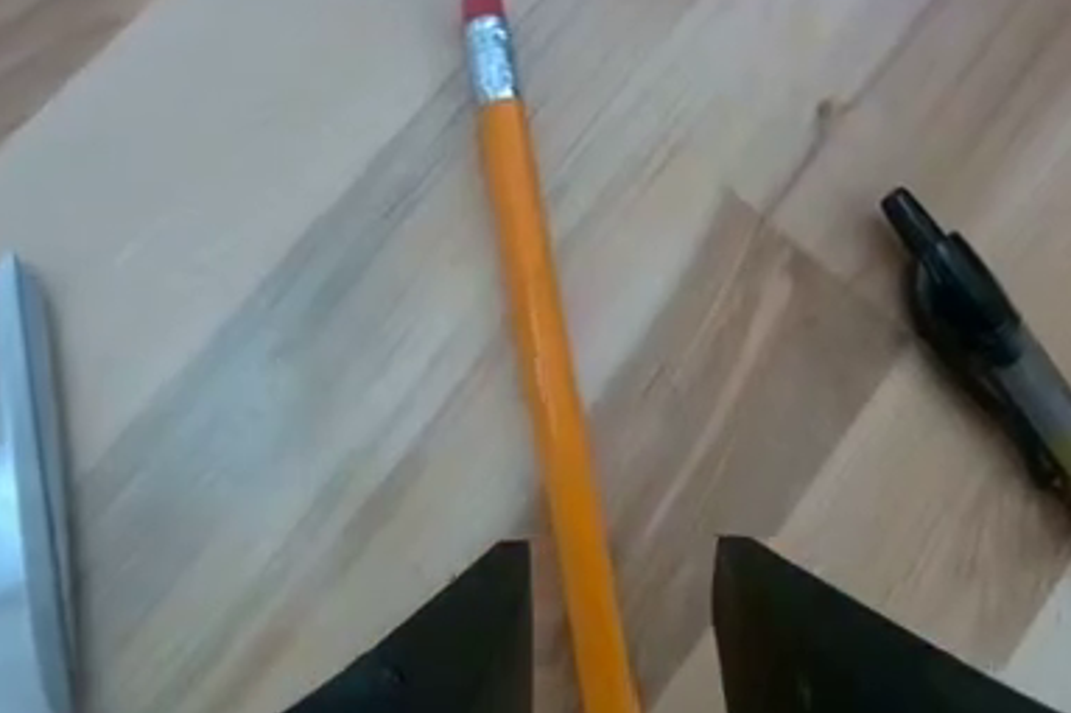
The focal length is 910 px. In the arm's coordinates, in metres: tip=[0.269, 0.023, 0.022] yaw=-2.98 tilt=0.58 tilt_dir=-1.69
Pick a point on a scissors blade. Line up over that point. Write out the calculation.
Scissors blade: at (20, 661)
Spot straight below the gripper: (594, 586)
Offset right in the picture ~ -0.078 m
Offset up in the picture ~ -0.010 m
Picture right, in the arm's axes = (cos(yaw), sin(yaw)) = (cos(-2.98), sin(-2.98)) = (-0.987, -0.161)
Picture up, in the arm's axes = (-sin(yaw), cos(yaw)) = (0.161, -0.987)
Move = offset right * picture right + offset up * picture up = -0.078 * (-0.987, -0.161) + (-0.010) * (0.161, -0.987) = (0.075, 0.022) m
Target = tip + move = (0.269, 0.023) + (0.075, 0.022) = (0.344, 0.045) m
Length of the move = sqrt(0.075**2 + 0.022**2) = 0.078 m
Lined up already (within 0.02 m)? 0.078 >= 0.02, so no
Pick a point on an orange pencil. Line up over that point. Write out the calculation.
Orange pencil: at (518, 202)
Spot straight below the gripper: (594, 586)
Offset right in the picture ~ -0.012 m
Offset up in the picture ~ 0.058 m
Picture right, in the arm's axes = (cos(yaw), sin(yaw)) = (cos(-2.98), sin(-2.98)) = (-0.987, -0.161)
Picture up, in the arm's axes = (-sin(yaw), cos(yaw)) = (0.161, -0.987)
Move = offset right * picture right + offset up * picture up = -0.012 * (-0.987, -0.161) + 0.058 * (0.161, -0.987) = (0.021, -0.055) m
Target = tip + move = (0.269, 0.023) + (0.021, -0.055) = (0.290, -0.032) m
Length of the move = sqrt(0.021**2 + (-0.055)**2) = 0.059 m
Lined up already (within 0.02 m)? 0.059 >= 0.02, so no
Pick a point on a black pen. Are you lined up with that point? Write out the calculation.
Black pen: at (971, 325)
Spot straight below the gripper: (594, 586)
Offset right in the picture ~ 0.060 m
Offset up in the picture ~ 0.041 m
Picture right, in the arm's axes = (cos(yaw), sin(yaw)) = (cos(-2.98), sin(-2.98)) = (-0.987, -0.161)
Picture up, in the arm's axes = (-sin(yaw), cos(yaw)) = (0.161, -0.987)
Move = offset right * picture right + offset up * picture up = 0.060 * (-0.987, -0.161) + 0.041 * (0.161, -0.987) = (-0.053, -0.050) m
Target = tip + move = (0.269, 0.023) + (-0.053, -0.050) = (0.216, -0.027) m
Length of the move = sqrt((-0.053)**2 + (-0.050)**2) = 0.073 m
Lined up (within 0.02 m)? 0.073 >= 0.02, so no
